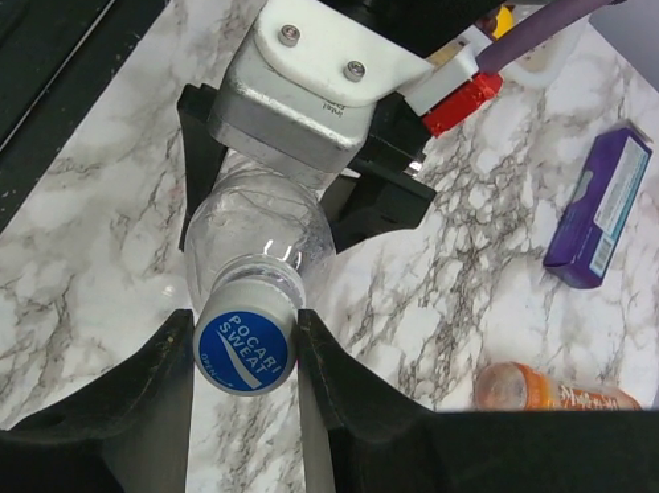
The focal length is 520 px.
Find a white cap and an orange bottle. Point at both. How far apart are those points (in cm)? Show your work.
White cap: pixel (245, 357), depth ≈ 14.1 cm
Orange bottle: pixel (507, 385), depth ≈ 49.2 cm
Gap across the image ≈ 25.3 cm
Depth gap = 49.2 - 14.1 = 35.1 cm
Distance = √(gap across the image² + depth gap²) = √(25.3² + 35.1²) = 43.3 cm
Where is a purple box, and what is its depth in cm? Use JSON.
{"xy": [580, 251], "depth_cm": 54.3}
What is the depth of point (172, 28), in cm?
44.6
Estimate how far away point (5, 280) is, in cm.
38.6
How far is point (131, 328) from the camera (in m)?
0.42
